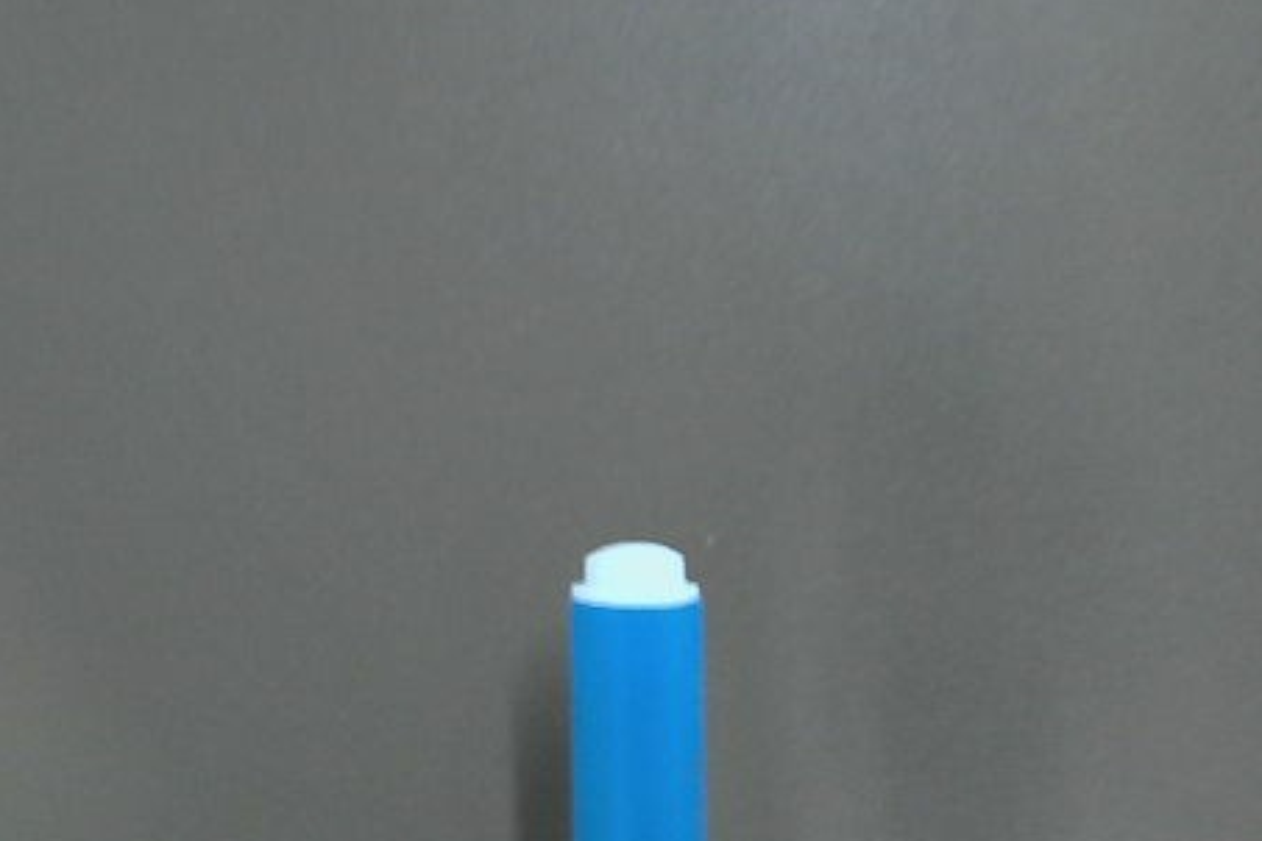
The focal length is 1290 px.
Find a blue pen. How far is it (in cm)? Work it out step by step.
Location: (636, 611)
Edges: (575, 769), (703, 767)
Span in the image = √((703 - 575)² + (769 - 767)²) = 128 px
Physical span ≈ 1.6 cm
Depth = focal length · physical span / span in the image = 1290 · 1.6 / 128 = 16.1 cm
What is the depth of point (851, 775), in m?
0.190
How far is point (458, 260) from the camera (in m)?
0.202
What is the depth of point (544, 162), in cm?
20.3
